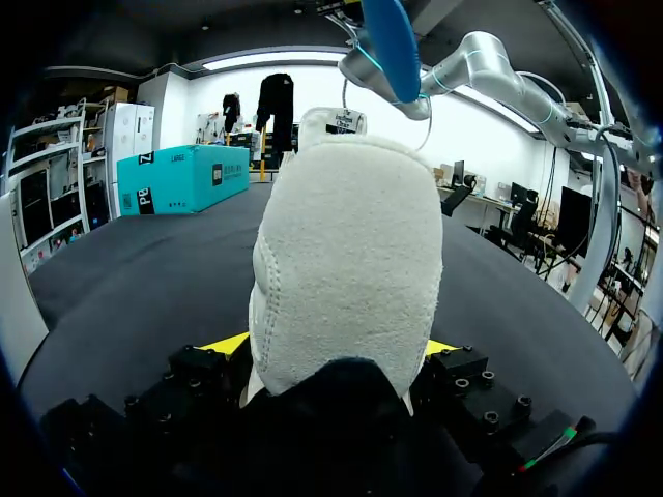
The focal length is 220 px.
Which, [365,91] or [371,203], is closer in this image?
[371,203]

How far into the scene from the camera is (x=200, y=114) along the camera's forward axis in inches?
102.82

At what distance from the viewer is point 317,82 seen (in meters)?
2.54

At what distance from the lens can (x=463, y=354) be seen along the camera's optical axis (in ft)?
0.22

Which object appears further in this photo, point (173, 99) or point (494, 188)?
point (494, 188)

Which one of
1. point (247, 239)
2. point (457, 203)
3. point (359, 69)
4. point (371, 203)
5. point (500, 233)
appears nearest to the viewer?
point (371, 203)

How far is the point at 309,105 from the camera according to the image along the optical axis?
2683 millimetres

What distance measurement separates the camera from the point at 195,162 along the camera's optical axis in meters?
0.38

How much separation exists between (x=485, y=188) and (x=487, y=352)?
4273 mm

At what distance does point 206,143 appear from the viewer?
2816 millimetres

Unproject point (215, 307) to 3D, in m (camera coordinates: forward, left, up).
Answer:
(0.162, 0.095, -0.044)

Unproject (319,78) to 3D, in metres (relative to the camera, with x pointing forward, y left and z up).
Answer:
(2.512, 0.149, 2.650)

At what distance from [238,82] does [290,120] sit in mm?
1736

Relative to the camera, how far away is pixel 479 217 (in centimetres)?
340.2

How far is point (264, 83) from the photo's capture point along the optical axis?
1654 millimetres

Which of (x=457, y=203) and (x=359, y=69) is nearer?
(x=359, y=69)

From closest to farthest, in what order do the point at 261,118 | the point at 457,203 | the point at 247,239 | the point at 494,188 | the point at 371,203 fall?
1. the point at 371,203
2. the point at 247,239
3. the point at 261,118
4. the point at 457,203
5. the point at 494,188

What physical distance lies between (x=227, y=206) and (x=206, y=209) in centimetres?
5.5

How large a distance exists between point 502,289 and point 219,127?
3808mm

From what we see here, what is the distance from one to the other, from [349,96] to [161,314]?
3471mm

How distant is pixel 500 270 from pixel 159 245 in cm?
53.4

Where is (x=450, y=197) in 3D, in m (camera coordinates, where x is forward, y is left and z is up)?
(2.192, -1.390, 0.655)

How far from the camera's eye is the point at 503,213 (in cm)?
215.9
